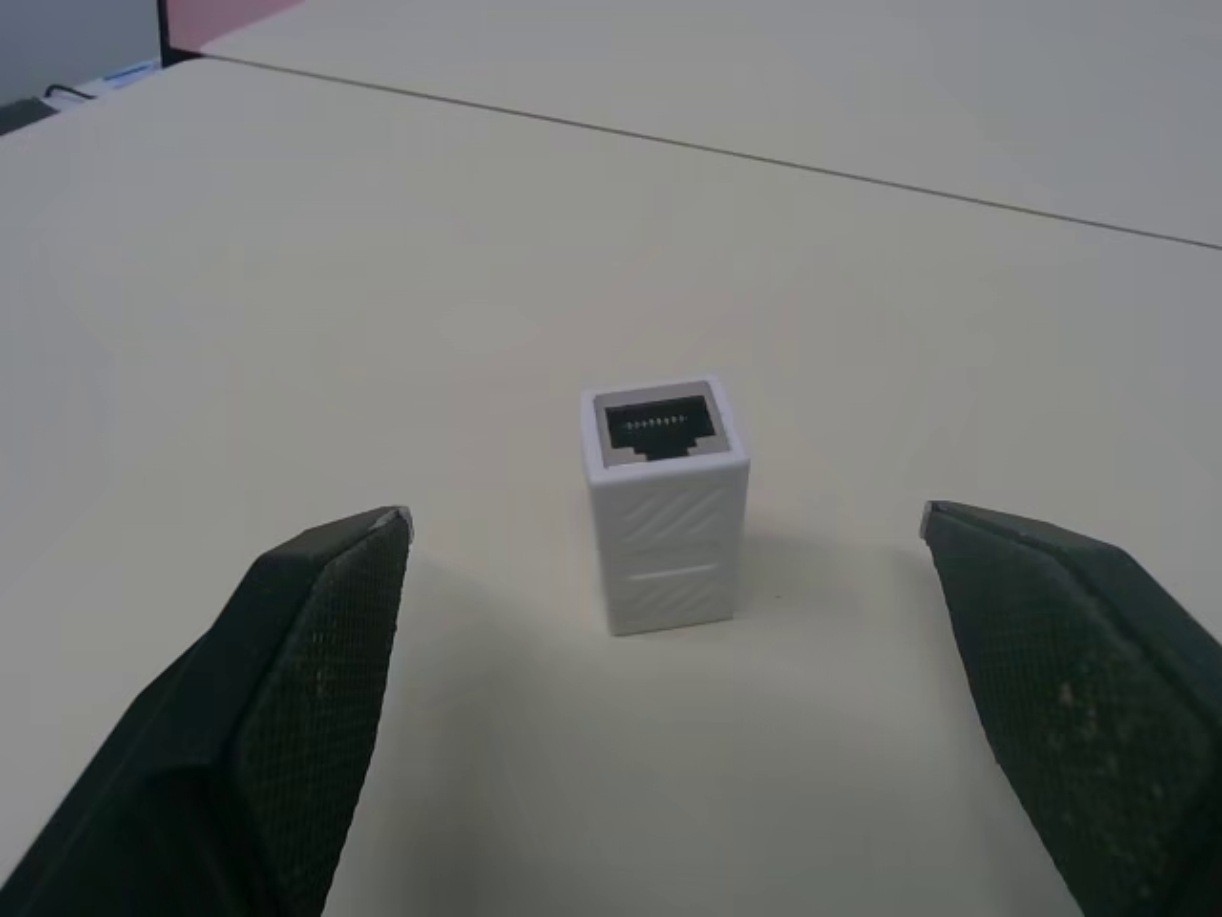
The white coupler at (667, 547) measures 2.0 centimeters across.
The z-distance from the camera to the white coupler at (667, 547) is 10.2 centimeters.
